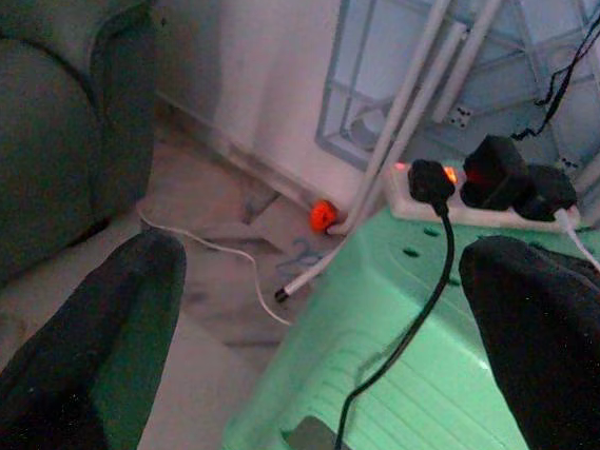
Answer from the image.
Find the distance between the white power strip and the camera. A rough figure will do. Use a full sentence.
As far as I can tell, the white power strip is 0.39 metres from the camera.
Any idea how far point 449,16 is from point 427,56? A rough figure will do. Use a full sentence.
Going straight from point 449,16 to point 427,56 covers 0.07 metres.
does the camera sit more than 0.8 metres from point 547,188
No.
